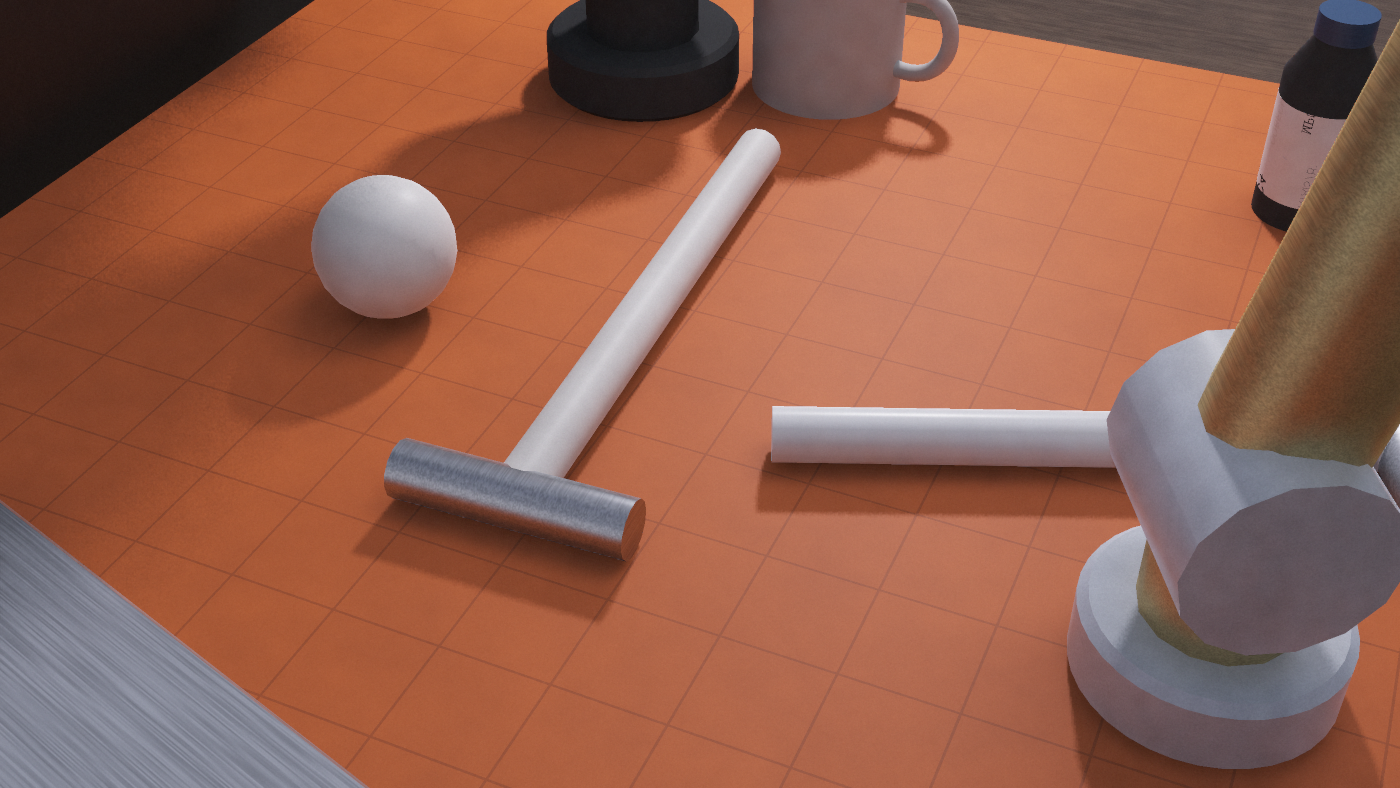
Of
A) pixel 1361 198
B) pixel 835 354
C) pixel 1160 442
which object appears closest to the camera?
pixel 1361 198

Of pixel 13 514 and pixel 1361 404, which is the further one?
pixel 13 514

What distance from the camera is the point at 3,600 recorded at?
0.651m

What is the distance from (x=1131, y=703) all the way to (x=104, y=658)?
386mm

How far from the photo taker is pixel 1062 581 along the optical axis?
2.212ft

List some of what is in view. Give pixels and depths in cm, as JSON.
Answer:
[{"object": "ball", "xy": [384, 246], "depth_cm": 77.2}, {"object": "bottle", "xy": [1314, 106], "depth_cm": 83.5}]

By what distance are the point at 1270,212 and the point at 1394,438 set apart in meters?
0.209

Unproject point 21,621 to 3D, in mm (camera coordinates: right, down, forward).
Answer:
(-266, 89, 642)

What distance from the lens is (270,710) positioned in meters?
0.609

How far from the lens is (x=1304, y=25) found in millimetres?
2620

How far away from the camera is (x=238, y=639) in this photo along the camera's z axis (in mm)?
650

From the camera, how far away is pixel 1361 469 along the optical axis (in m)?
0.536

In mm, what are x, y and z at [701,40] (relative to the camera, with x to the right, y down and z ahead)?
(1, -212, 983)

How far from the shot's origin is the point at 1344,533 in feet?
1.755

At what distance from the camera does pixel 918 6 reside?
2.678 meters

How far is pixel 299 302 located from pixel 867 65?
14.14 inches

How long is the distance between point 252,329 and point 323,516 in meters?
0.149

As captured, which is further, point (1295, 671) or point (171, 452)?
point (171, 452)
